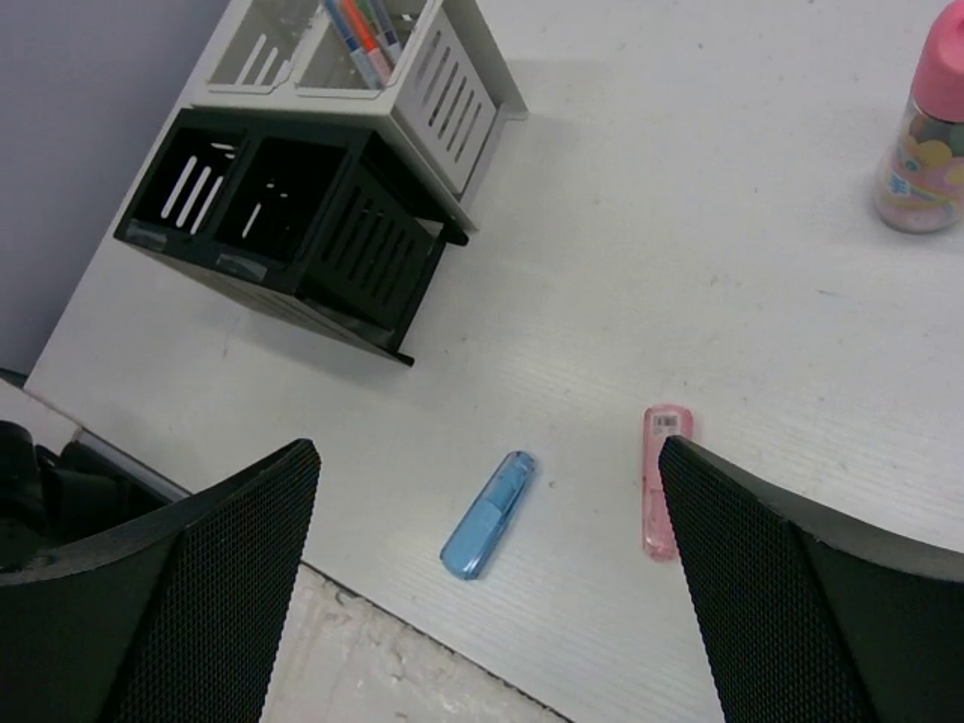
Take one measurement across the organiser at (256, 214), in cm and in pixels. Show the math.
Real size: about 21.0 cm
Opposite edges: (158, 150), (433, 274)
Size in pixels = sqrt((433 - 158)^2 + (274 - 150)^2) = 302 px
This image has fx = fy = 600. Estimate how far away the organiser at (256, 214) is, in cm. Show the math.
Distance from the camera = focal length * real size / size in pixels = 600 * 21.0 / 302 = 41.7 cm
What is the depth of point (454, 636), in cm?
35.9
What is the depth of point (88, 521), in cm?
45.0
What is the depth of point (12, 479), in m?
0.394
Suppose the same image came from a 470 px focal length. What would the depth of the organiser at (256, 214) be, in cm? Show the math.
Distance from the camera = focal length * real size / size in pixels = 470 * 21.0 / 302 = 32.7 cm
